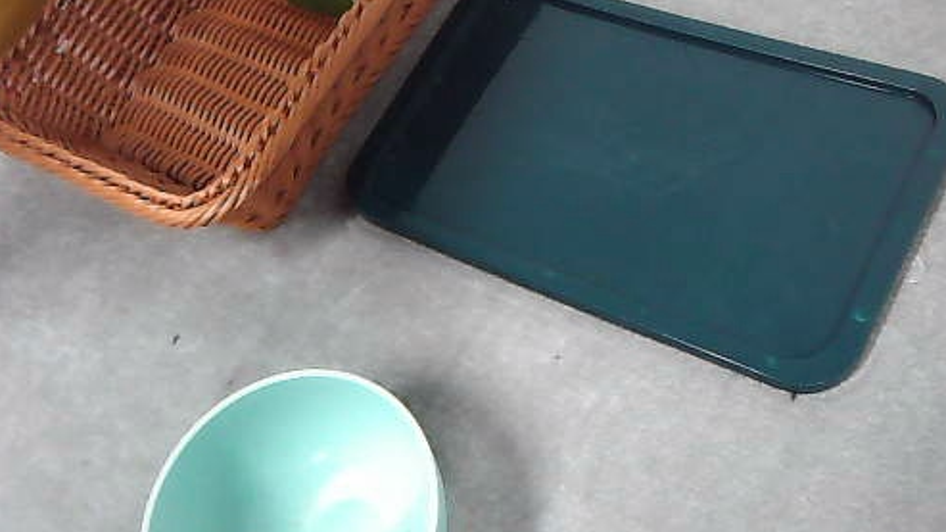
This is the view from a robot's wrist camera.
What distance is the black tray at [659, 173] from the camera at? 41.1 centimeters
